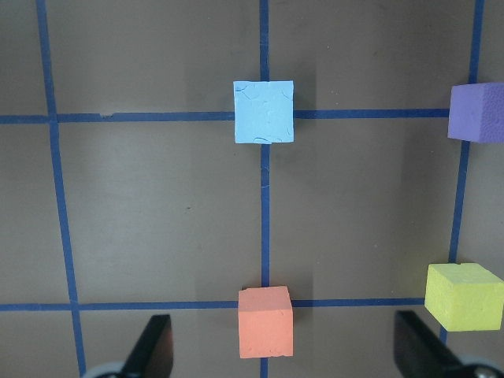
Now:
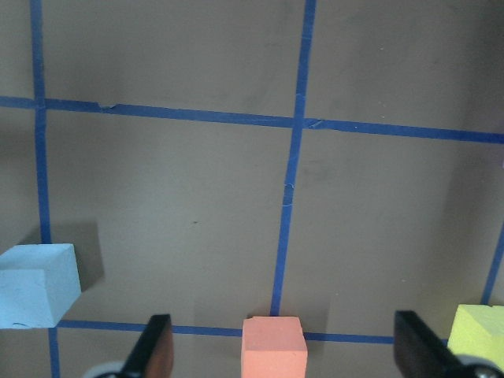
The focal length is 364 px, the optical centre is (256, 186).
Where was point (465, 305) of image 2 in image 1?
[434, 264]
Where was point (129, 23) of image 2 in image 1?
[120, 47]
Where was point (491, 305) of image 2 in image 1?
[458, 262]
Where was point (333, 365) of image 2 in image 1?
[323, 329]
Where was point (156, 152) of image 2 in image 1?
[150, 150]
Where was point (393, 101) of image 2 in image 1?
[344, 89]
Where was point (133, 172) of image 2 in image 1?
[133, 169]
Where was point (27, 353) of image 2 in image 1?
[54, 337]
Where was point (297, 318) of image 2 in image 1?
[285, 287]
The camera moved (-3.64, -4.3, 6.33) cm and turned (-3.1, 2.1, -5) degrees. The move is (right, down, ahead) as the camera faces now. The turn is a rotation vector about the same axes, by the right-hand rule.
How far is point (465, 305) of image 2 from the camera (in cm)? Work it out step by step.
Match in image 1: (434, 264)
Lens distortion: small
With the camera's turn undone = (434, 264) rotated by (3.1, -2.1, 5) degrees = (410, 257)
Shift in x = 410 - 465 = -55 px
Pixels from centre = 410 - 256 = 154 px
Depth = (focal length * move right - pixels from centre * move ahead) / shift = (364 * (-3.64) - 154 * 6.33) / (-55) = (-1324.96 - 974.82) / (-55) = -2299.78 / (-55) = 41.8 cm
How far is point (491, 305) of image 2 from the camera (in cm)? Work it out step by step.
Match in image 1: (458, 262)
Lens distortion: small
With the camera's turn undone = (458, 262) rotated by (3.1, -2.1, 5) degrees = (433, 257)
Shift in x = 433 - 491 = -58 px
Pixels from centre = 433 - 256 = 177 px
Depth = (focal length * move right - pixels from centre * move ahead) / shift = (364 * (-3.64) - 177 * 6.33) / (-58) = (-1324.96 - 1120.41) / (-58) = -2445.37 / (-58) = 42.2 cm
